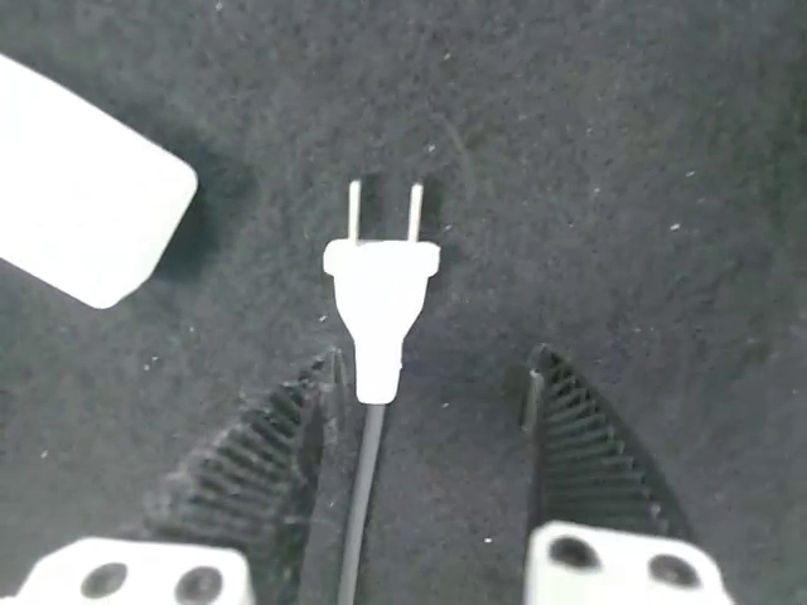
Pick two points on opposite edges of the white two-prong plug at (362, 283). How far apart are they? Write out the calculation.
Actual size ≈ 2.2 cm
Edges: (326, 271), (423, 303)
Apparent size = √((423 − 326)² + (303 − 271)²) = 102 px
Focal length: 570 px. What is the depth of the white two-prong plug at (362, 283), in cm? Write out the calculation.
Distance = focal length × actual size ÷ apparent size = 570 × 2.2 ÷ 102 = 12.3 cm
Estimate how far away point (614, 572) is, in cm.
7.2
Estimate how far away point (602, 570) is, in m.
0.072
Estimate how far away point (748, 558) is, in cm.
17.1
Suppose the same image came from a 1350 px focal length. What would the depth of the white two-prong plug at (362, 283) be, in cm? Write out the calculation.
Distance = focal length × actual size ÷ apparent size = 1350 × 2.2 ÷ 102 = 29.1 cm
